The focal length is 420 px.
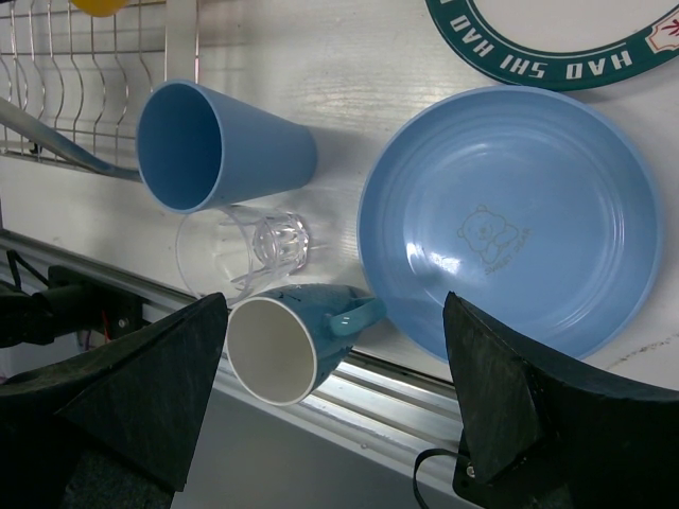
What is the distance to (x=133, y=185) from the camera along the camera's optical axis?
1.650 feet

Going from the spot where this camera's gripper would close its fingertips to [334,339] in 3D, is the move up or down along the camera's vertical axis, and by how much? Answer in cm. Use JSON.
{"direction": "down", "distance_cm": 4.3}

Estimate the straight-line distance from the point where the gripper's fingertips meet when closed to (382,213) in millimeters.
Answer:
196

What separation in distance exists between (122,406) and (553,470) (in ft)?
0.26

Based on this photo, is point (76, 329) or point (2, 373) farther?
point (2, 373)

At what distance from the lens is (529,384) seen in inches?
3.04

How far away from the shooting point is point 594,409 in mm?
57

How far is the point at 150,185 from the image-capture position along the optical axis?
11.65 inches

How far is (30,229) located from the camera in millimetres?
640

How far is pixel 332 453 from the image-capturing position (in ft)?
1.35

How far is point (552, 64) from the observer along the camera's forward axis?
0.27 metres

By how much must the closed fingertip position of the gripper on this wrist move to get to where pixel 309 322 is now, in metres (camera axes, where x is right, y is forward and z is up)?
(-0.021, 0.132, -0.029)

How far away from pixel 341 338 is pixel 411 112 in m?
0.18

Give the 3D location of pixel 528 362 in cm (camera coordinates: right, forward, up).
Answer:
(3.7, 8.5, -2.3)

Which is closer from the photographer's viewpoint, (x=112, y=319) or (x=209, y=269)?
(x=209, y=269)

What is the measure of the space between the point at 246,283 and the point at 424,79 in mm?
241

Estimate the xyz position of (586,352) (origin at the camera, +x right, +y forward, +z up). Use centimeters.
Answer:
(15.4, 26.7, -6.5)

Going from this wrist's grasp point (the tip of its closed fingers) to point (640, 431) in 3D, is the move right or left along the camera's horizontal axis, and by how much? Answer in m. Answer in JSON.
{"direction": "right", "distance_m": 0.039}

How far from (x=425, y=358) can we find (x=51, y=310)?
44.6cm

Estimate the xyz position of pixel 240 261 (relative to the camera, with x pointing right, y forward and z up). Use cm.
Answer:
(-11.1, 42.8, -0.9)

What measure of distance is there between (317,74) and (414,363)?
263 millimetres

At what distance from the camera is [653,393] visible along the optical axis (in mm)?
63

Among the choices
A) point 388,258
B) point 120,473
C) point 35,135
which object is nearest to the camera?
point 120,473

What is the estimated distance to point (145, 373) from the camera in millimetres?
91

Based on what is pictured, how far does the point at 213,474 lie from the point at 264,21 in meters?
0.51

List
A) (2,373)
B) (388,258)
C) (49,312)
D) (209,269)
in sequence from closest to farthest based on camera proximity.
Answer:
1. (388,258)
2. (209,269)
3. (49,312)
4. (2,373)

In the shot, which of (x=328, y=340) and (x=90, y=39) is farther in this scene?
(x=90, y=39)
